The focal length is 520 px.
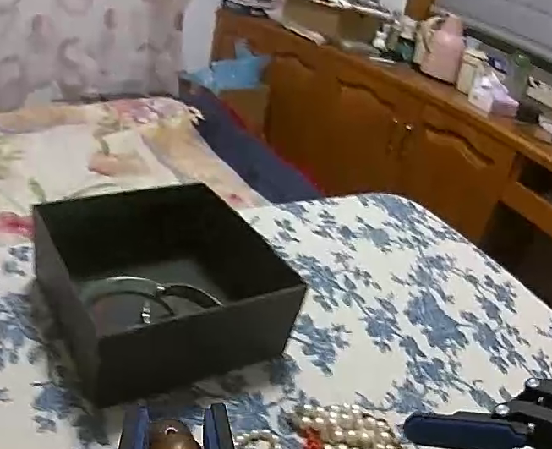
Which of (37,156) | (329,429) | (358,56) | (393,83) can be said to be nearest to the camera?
(329,429)

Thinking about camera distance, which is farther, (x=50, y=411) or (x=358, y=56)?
(x=358, y=56)

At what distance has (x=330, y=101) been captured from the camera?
6.056 ft

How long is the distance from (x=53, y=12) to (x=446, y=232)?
186.9cm

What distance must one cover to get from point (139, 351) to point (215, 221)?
0.14m

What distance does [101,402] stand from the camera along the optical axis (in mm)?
249

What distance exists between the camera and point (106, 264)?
349 mm

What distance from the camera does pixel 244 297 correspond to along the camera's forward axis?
0.35 meters

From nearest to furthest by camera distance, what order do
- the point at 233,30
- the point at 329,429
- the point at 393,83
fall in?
1. the point at 329,429
2. the point at 393,83
3. the point at 233,30

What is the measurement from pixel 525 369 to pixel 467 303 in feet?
0.27

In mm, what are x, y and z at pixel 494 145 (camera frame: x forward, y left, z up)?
(1389, -628, 237)

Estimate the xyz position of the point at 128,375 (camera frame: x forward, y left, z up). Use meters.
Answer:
(0.248, 0.074, -0.077)

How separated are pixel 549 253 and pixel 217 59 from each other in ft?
5.44

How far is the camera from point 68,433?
23.3 centimetres

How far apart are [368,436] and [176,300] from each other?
156 millimetres

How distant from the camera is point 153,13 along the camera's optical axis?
207.3cm

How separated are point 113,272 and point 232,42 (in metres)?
2.07

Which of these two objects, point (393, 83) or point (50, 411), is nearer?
point (50, 411)

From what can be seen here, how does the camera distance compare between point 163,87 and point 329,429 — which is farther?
point 163,87

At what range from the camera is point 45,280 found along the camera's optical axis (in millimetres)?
300

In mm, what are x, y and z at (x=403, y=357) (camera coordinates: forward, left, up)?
(354, -93, -91)

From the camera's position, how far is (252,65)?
2.03 m

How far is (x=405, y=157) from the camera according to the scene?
1.63 metres
